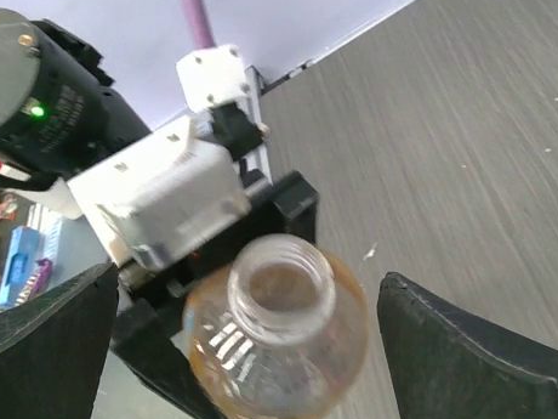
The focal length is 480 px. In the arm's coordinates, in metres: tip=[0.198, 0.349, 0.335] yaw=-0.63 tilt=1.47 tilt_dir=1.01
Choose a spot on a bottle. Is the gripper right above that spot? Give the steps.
Bottle: at (278, 322)
Going straight down, the gripper lands at: (261, 287)
Gap right in the picture: about 0.005 m
Gap up in the picture: about -0.012 m
Picture right, in the arm's axes = (cos(yaw), sin(yaw)) = (cos(-0.63), sin(-0.63)) = (0.808, -0.589)
Picture up, in the arm's axes = (-sin(yaw), cos(yaw)) = (0.589, 0.808)
Move = gap right * picture right + gap up * picture up = 0.005 * (0.808, -0.589) + (-0.012) * (0.589, 0.808) = (-0.003, -0.013) m
New position = tip + move = (0.198, 0.349) + (-0.003, -0.013) = (0.195, 0.336) m
Distance to move = sqrt((-0.003)^2 + (-0.013)^2) = 0.013 m
Lined up (within 0.02 m)? 0.013 < 0.02, so yes
